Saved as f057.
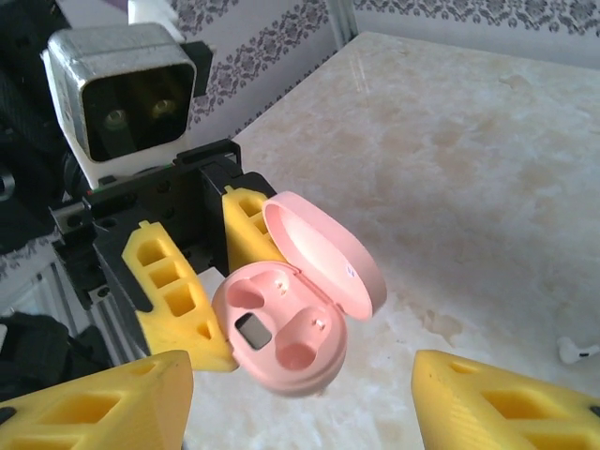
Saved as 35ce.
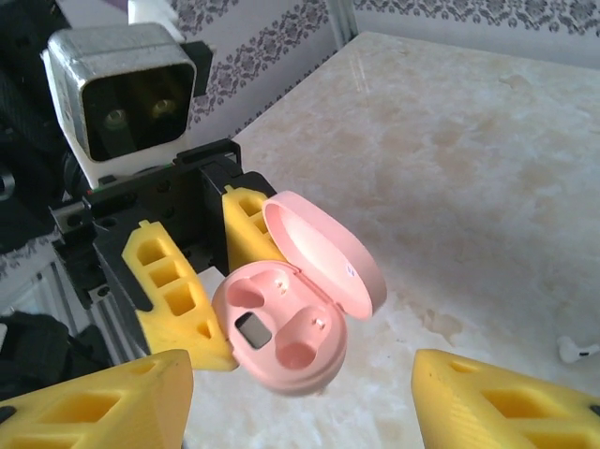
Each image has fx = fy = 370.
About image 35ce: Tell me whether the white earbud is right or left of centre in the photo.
right
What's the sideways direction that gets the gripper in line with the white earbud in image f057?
right
